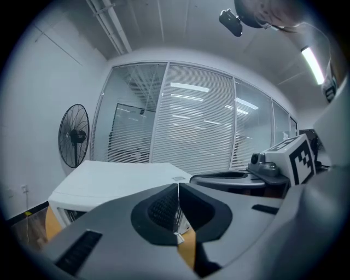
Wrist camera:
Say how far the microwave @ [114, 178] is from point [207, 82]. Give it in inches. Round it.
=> Straight line: 56 in.
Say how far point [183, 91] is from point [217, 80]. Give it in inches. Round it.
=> Straight line: 23 in.
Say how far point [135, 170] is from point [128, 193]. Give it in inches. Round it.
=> Straight line: 6 in.
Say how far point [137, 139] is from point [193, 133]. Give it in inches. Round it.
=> Straight line: 28 in.
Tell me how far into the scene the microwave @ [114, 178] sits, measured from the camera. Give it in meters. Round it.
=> Roughly 0.19 m.
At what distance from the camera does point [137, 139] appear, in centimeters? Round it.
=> The camera is 102 cm from point [137, 139].
